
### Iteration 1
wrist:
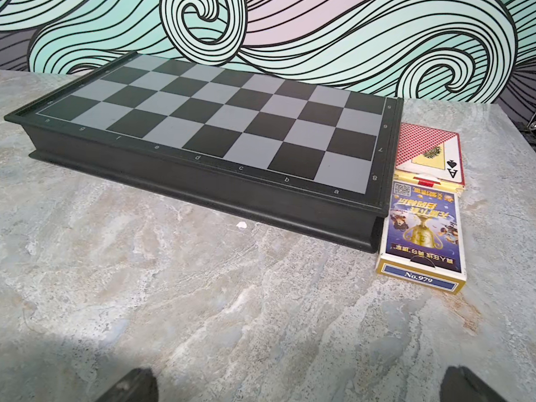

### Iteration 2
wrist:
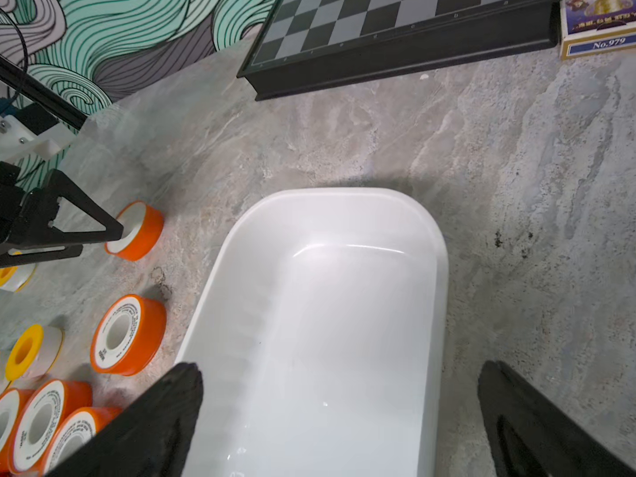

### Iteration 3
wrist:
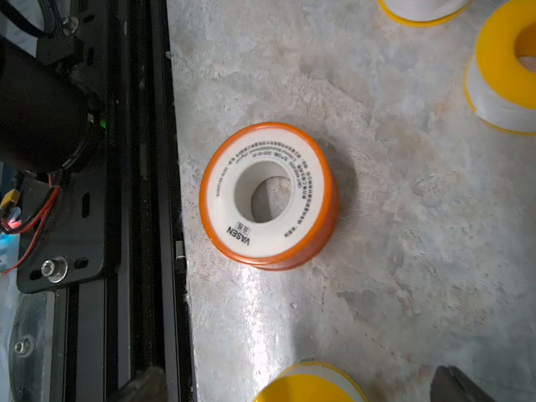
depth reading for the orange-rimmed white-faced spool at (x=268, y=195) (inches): 7.1
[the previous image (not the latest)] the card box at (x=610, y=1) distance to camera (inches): 9.3
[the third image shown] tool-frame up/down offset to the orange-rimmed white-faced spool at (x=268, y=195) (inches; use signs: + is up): 0.6
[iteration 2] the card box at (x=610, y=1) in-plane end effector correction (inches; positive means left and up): -8.5, 4.7
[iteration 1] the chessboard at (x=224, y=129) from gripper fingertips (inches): 9.1
